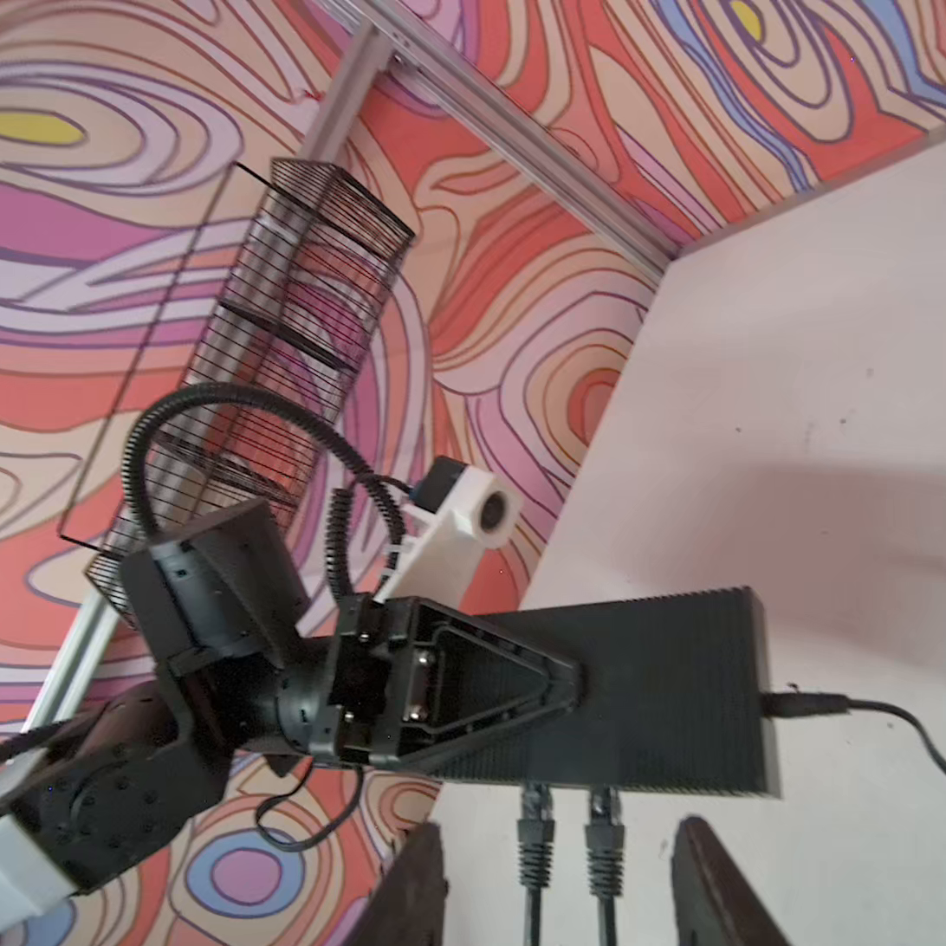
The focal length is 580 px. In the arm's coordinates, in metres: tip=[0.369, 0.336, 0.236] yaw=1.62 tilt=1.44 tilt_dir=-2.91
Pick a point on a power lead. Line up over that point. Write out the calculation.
Power lead: at (808, 704)
Where the gripper would land: right of the picture
Error right in the picture ≈ -0.009 m
Error up in the picture ≈ 0.079 m
Picture right, in the arm's axes = (cos(yaw), sin(yaw)) = (cos(1.62), sin(1.62)) = (-0.049, 0.999)
Picture up, in the arm's axes = (-sin(yaw), cos(yaw)) = (-0.999, -0.049)
Move = error right × picture right + error up × picture up = -0.009 × (-0.049, 0.999) + 0.079 × (-0.999, -0.049) = (-0.078, -0.013) m
New position = tip + move = (0.369, 0.336) + (-0.078, -0.013) = (0.291, 0.323) m
Distance to move = √((-0.078)² + (-0.013)²) = 0.079 m
Lined up to begin with (within 0.02 m)? 0.079 ≥ 0.02, so no
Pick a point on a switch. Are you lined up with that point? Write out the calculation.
Switch: at (650, 685)
Where the gripper would land: right of the picture
Error right in the picture ≈ -0.045 m
Error up in the picture ≈ 0.089 m
Picture right, in the arm's axes = (cos(yaw), sin(yaw)) = (cos(1.62), sin(1.62)) = (-0.049, 0.999)
Picture up, in the arm's axes = (-sin(yaw), cos(yaw)) = (-0.999, -0.049)
Move = error right × picture right + error up × picture up = -0.045 × (-0.049, 0.999) + 0.089 × (-0.999, -0.049) = (-0.087, -0.049) m
New position = tip + move = (0.369, 0.336) + (-0.087, -0.049) = (0.282, 0.287) m
Distance to move = √((-0.087)² + (-0.049)²) = 0.100 m
Lined up (within 0.02 m)? 0.100 ≥ 0.02, so no
